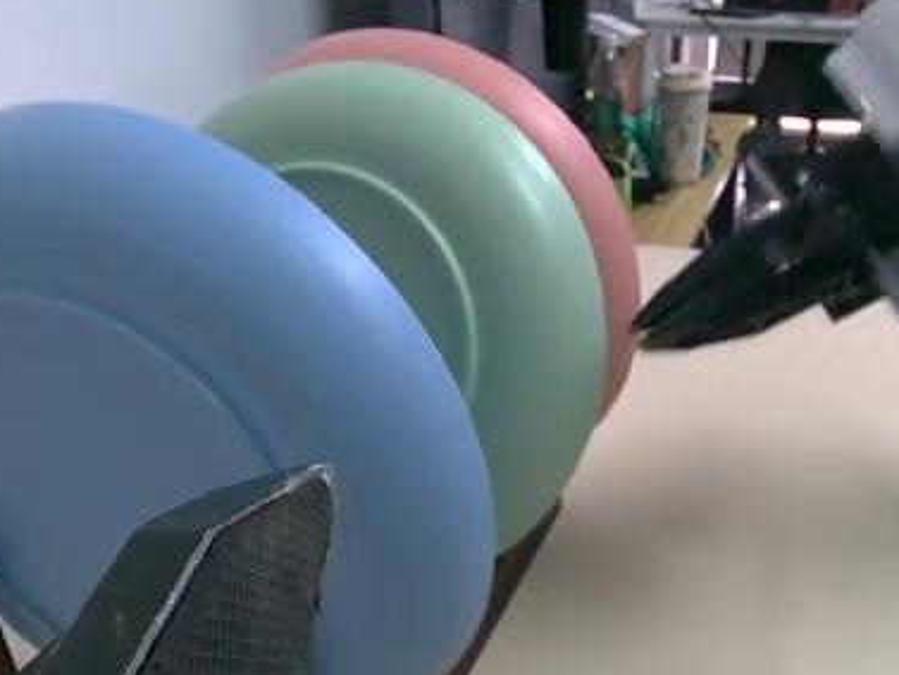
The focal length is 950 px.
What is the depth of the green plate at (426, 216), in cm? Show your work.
Real size ~ 14.9 cm
Endpoints: (318, 64), (586, 442)
Size in the image = sqrt((586 - 318)**2 + (442 - 64)**2) = 463 px
Depth = focal length * real size / size in the image = 950 * 14.9 / 463 = 30.6 cm
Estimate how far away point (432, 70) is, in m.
0.303
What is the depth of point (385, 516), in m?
0.213
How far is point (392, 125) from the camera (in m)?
0.290
